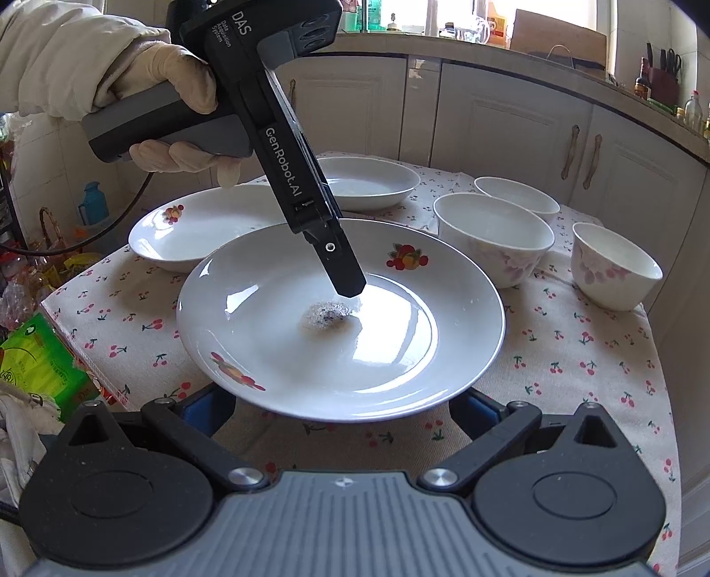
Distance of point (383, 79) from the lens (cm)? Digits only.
70.9

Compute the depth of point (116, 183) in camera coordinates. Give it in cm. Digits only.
147.7

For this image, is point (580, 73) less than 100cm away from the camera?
Yes.

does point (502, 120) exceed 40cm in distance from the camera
Yes.

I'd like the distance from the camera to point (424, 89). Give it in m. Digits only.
0.681

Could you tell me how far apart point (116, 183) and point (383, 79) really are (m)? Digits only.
1.624

